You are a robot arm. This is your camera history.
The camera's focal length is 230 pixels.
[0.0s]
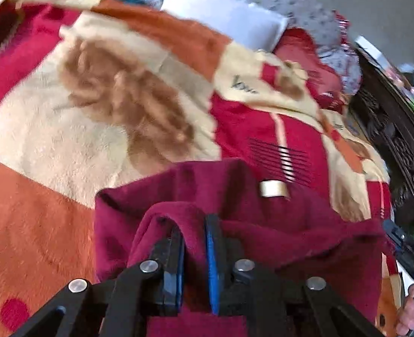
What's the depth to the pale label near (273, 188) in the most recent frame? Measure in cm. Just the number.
27.2

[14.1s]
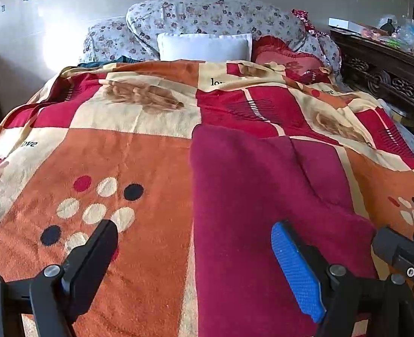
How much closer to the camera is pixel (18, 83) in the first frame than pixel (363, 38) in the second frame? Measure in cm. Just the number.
79.4

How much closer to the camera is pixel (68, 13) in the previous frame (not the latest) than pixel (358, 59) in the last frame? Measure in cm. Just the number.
79.0

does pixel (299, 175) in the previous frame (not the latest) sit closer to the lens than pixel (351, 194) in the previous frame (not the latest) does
yes

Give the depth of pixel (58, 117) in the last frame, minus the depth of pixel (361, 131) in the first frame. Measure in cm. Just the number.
-63.5

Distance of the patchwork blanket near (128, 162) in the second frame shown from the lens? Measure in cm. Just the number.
34.9

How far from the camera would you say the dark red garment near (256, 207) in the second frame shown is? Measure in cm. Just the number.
21.4

